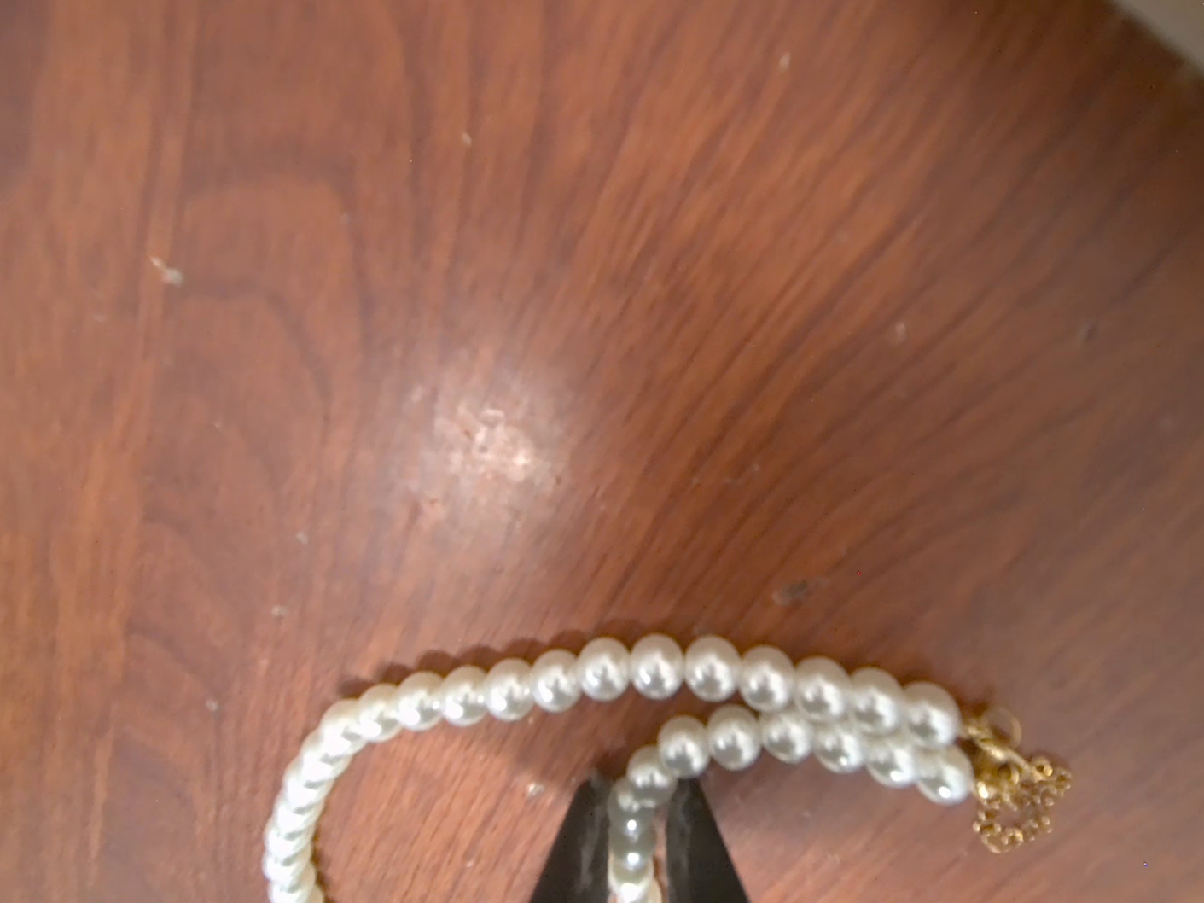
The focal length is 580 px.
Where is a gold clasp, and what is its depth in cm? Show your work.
Location: (1020, 784)
Opposite edges: (976, 782), (1068, 771)
Apparent size = √((1068 - 976)² + (782 - 771)²) = 93 px
True size ≈ 1.3 cm
Distance = focal length · true size / apparent size = 580 · 1.3 / 93 = 8.1 cm
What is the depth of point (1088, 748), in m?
0.083
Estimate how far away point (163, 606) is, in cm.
8.8
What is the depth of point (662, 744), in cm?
8.7
